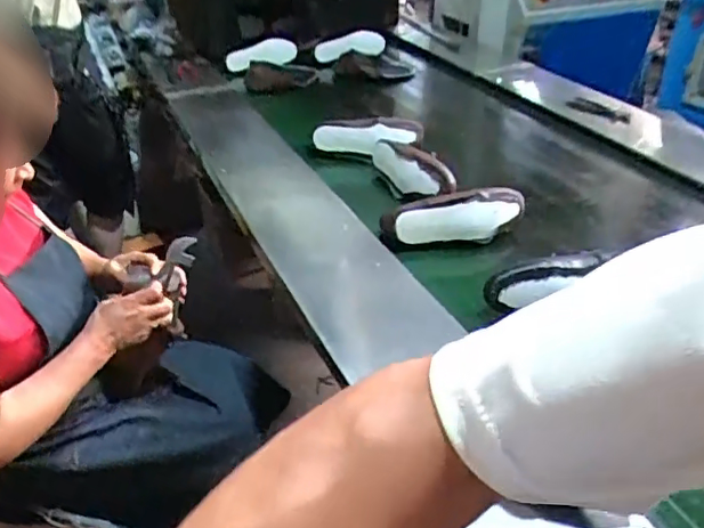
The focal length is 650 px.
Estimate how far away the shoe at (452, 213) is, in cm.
132.7
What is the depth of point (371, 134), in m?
1.606
